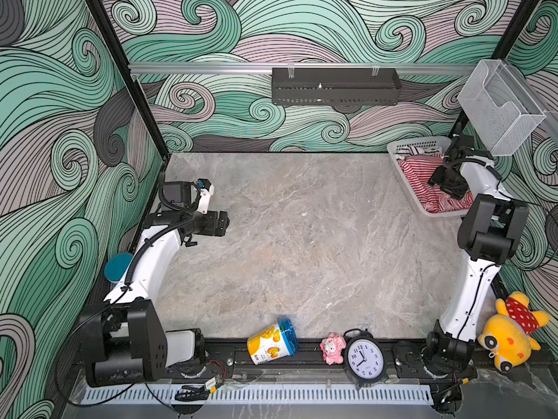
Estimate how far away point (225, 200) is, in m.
1.083
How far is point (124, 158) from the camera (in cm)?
98.6
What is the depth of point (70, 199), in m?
0.751
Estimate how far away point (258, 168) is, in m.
1.206
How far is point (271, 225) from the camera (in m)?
1.023
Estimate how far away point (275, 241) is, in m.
0.975
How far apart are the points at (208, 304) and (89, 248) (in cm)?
36.8
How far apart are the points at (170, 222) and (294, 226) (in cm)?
50.1
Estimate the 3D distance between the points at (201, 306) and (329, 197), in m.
0.555
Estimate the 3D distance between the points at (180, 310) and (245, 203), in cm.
39.9
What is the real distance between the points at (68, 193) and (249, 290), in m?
0.546
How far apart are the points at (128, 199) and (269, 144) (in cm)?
56.3
